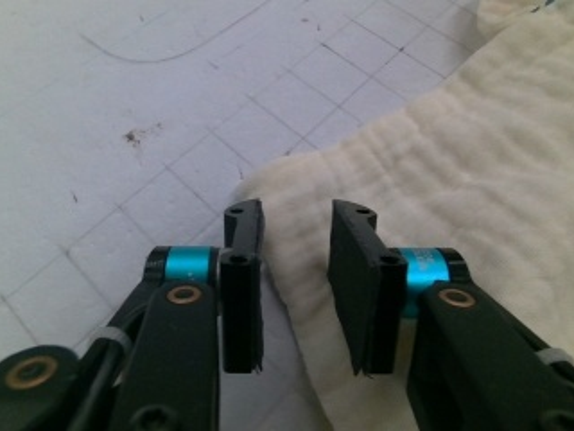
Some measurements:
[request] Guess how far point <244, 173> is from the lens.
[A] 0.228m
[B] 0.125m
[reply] [B]
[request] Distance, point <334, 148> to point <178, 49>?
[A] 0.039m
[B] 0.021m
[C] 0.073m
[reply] [C]
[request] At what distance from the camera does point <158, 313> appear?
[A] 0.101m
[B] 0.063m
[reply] [B]
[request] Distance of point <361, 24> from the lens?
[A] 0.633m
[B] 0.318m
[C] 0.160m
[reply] [C]
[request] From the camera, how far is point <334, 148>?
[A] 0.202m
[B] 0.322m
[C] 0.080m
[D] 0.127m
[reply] [D]
